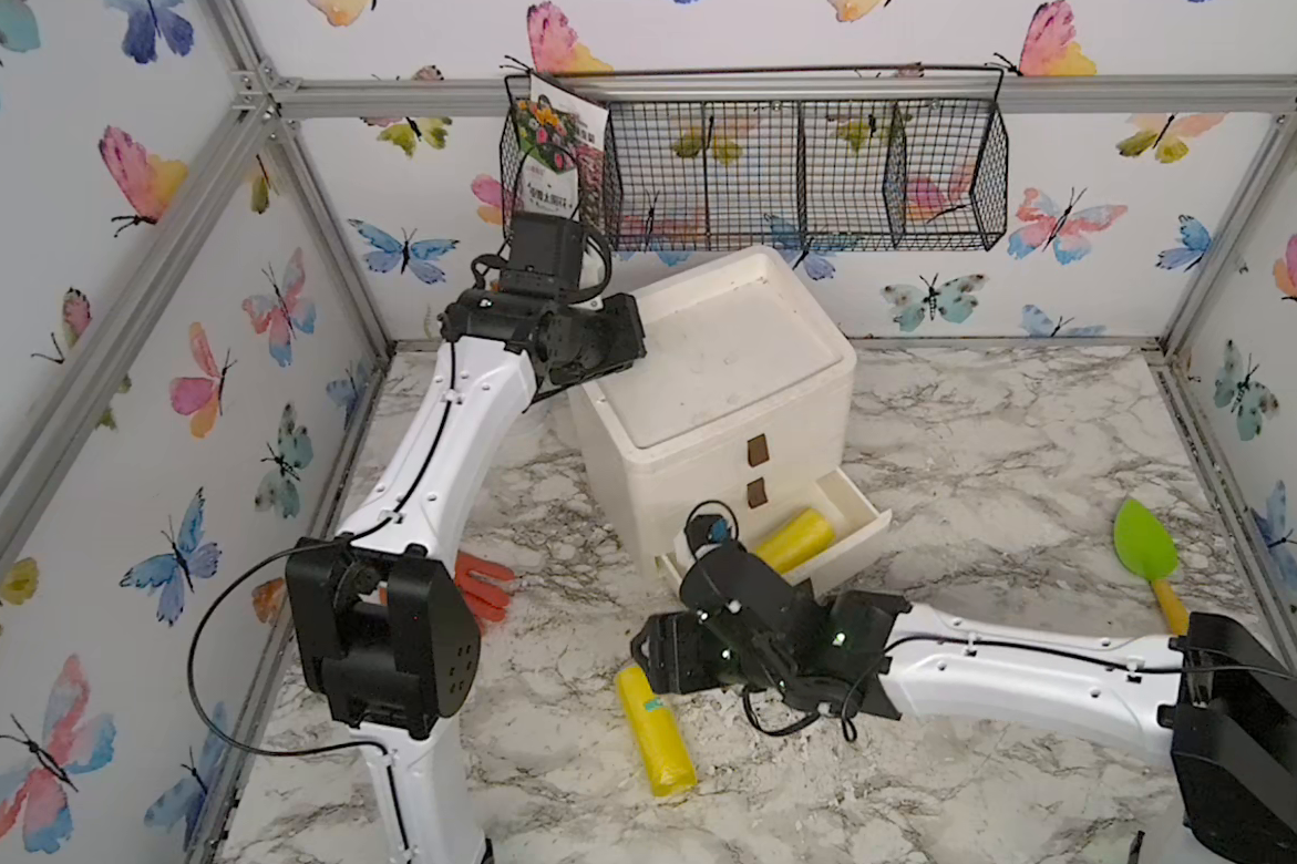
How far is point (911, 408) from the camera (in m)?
1.157
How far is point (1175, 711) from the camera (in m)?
0.447
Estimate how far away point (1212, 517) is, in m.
1.053
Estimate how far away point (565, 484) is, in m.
1.078
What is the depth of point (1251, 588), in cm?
100.4
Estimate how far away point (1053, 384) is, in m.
1.186
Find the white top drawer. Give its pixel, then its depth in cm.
(755, 445), 85.5 cm
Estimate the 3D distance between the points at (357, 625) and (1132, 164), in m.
1.009
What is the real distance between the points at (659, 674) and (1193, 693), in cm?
40.2
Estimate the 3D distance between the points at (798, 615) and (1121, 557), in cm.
57.4
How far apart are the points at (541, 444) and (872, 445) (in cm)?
44.5
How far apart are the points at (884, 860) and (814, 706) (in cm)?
32.0
